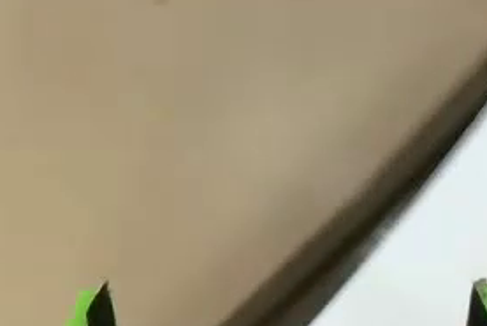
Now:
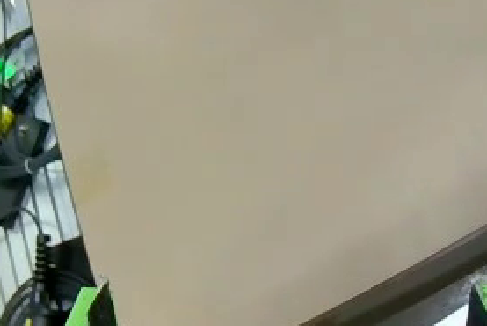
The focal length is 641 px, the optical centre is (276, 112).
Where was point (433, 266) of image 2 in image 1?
[254, 301]
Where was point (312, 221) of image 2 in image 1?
[124, 279]
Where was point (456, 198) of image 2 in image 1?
[258, 222]
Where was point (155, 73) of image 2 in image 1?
out of view
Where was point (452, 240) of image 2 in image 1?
[267, 268]
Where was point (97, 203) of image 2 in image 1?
out of view
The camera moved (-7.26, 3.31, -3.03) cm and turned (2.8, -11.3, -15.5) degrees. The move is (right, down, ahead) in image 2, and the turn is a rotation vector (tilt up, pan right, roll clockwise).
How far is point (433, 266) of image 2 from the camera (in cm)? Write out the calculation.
Same point in image 1: (254, 301)
Lens distortion: too large to triangulate
Depth by eye ≈ 38.6 cm
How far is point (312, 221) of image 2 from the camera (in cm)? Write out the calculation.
Same point in image 1: (124, 279)
Lens distortion: too large to triangulate
Depth by eye ≈ 44.0 cm
